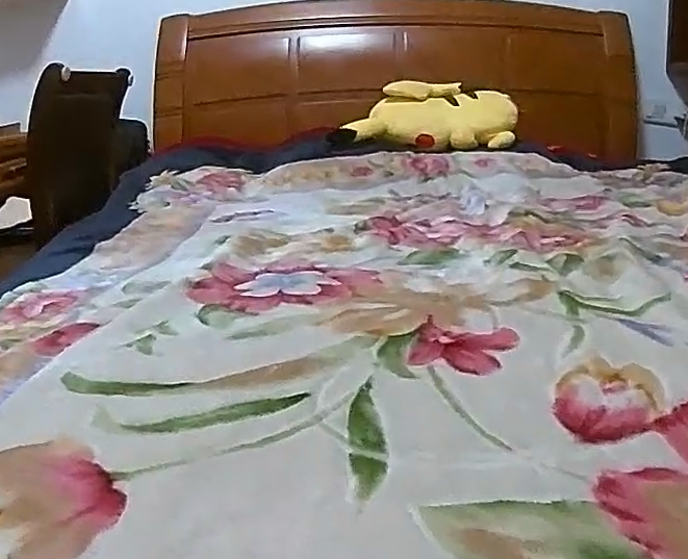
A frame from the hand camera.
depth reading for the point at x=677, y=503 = 28 cm.
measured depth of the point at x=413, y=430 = 37 cm.
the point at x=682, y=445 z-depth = 33 cm.
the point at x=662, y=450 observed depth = 33 cm.
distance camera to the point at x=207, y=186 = 147 cm.
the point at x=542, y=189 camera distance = 128 cm.
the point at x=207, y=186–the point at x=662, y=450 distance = 129 cm.
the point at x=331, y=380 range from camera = 45 cm.
